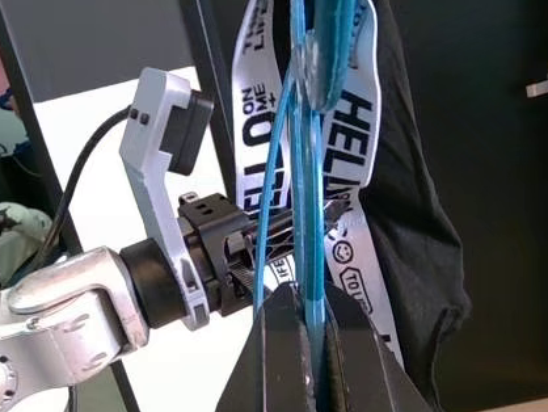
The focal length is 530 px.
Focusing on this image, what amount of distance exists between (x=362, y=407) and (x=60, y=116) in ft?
3.300

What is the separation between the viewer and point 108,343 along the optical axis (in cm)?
26.4

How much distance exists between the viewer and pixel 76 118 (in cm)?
97.0

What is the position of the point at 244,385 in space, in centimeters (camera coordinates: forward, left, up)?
(7.3, 0.4, -2.5)

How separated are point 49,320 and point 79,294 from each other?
18 millimetres

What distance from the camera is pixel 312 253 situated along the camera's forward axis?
0.275 ft

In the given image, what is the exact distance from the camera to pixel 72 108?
3.169 feet

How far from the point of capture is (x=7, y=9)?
36.69 inches

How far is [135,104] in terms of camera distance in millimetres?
265

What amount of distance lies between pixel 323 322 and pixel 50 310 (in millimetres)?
211

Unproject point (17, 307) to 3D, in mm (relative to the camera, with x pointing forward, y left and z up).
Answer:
(255, 126, -50)

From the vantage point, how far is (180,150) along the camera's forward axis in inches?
10.54

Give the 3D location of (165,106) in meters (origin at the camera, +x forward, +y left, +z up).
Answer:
(0.250, 0.051, 0.046)

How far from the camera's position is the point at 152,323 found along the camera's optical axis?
277 millimetres

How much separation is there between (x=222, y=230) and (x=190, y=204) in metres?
0.032

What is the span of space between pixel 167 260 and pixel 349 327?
8.06 inches

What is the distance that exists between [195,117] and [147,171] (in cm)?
3.6

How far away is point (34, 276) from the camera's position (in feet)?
0.879
